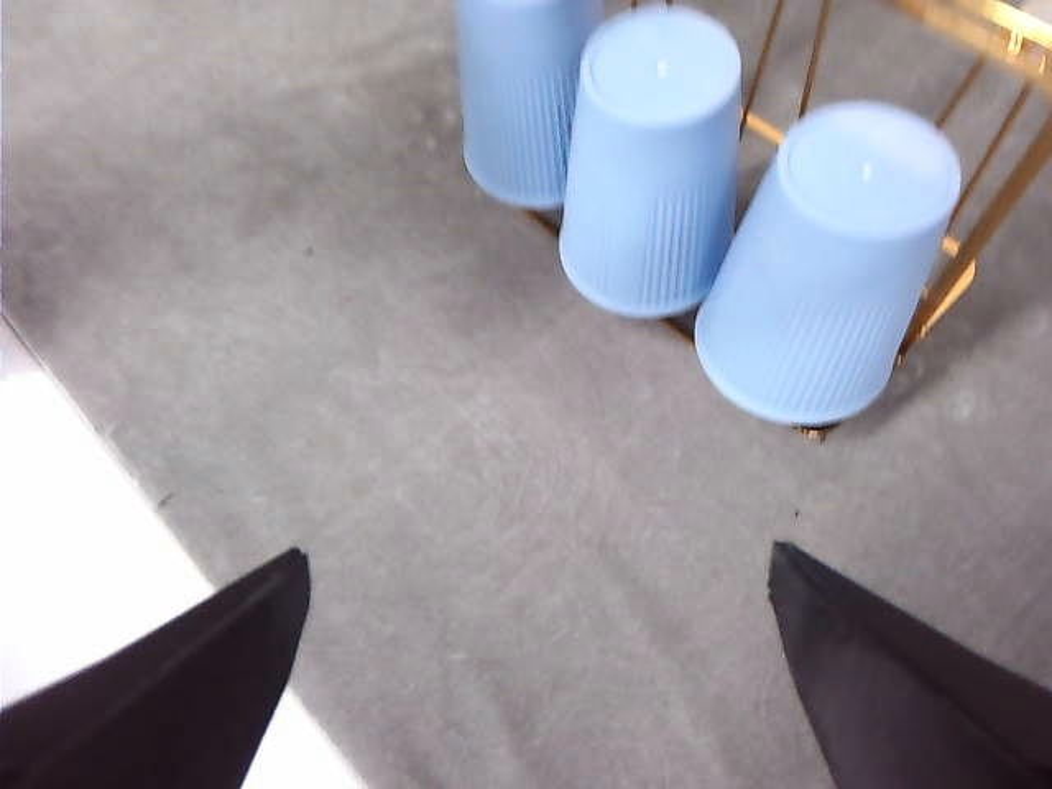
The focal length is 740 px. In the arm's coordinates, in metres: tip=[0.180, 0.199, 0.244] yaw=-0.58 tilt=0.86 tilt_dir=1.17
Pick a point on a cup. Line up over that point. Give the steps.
Cup: pixel (809, 308)
Going straight down, the gripper lands at: (638, 693)
Error right in the picture ~ 0.072 m
Error up in the picture ~ 0.112 m
Picture right, in the arm's axes = (cos(yaw), sin(yaw)) = (cos(-0.58), sin(-0.58)) = (0.836, -0.548)
Picture up, in the arm's axes = (-sin(yaw), cos(yaw)) = (0.548, 0.836)
Move = error right * picture right + error up * picture up = 0.072 * (0.836, -0.548) + 0.112 * (0.548, 0.836) = (0.122, 0.054) m
New position = tip + move = (0.180, 0.199) + (0.122, 0.054) = (0.302, 0.253) m
Length of the move = sqrt(0.122**2 + 0.054**2) = 0.133 m
Lined up to begin with (within 0.02 m)? 0.133 >= 0.02, so no
